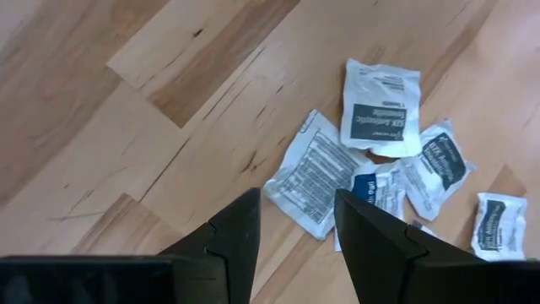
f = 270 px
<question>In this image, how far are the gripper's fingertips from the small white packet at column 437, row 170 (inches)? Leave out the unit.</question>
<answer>4.6</answer>
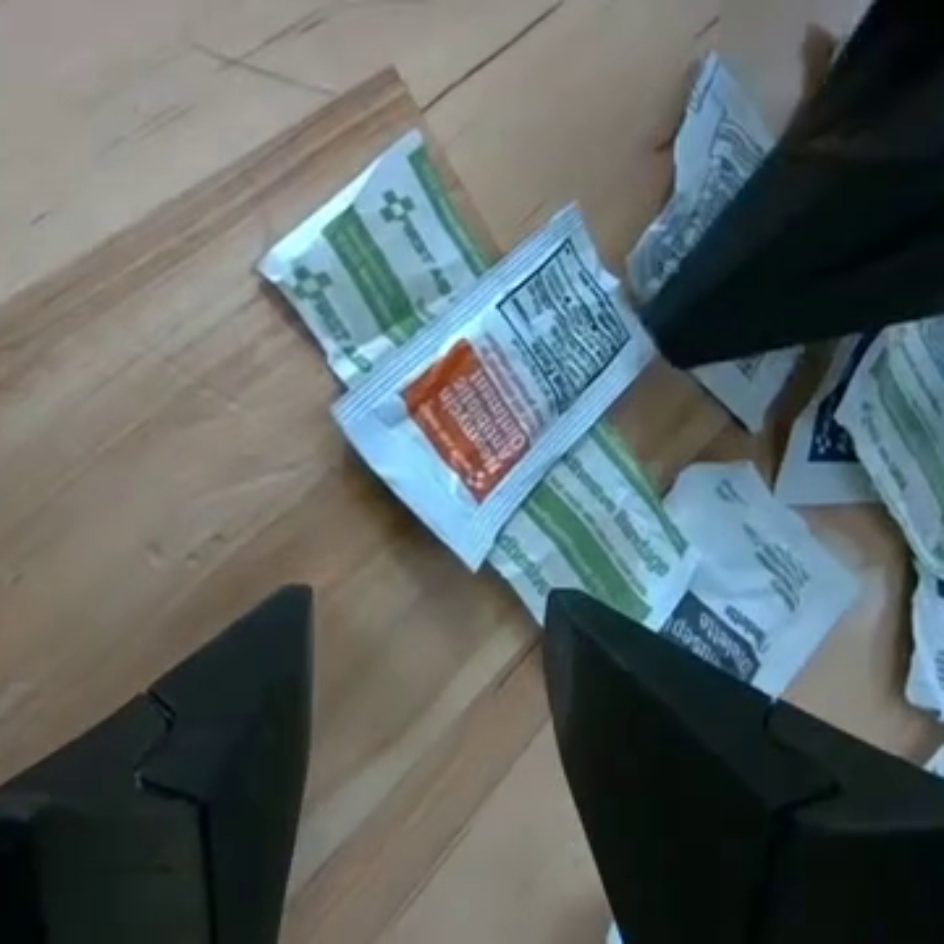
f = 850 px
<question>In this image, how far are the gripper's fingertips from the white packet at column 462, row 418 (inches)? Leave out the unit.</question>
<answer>1.5</answer>
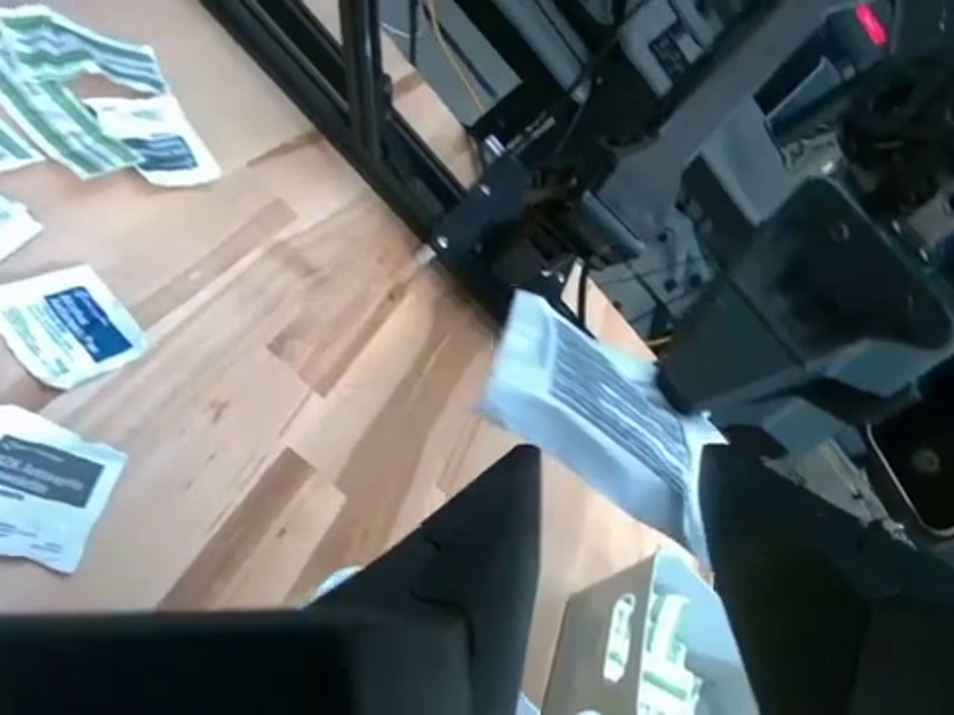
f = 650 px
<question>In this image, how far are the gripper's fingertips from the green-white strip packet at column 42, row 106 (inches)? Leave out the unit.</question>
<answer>14.5</answer>
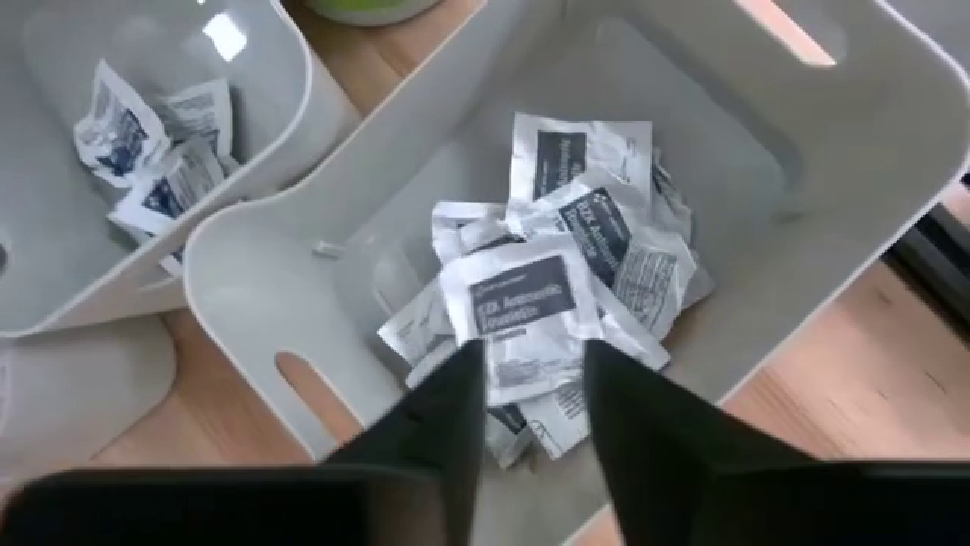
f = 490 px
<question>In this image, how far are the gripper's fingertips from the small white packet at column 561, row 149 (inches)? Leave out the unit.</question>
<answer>4.3</answer>
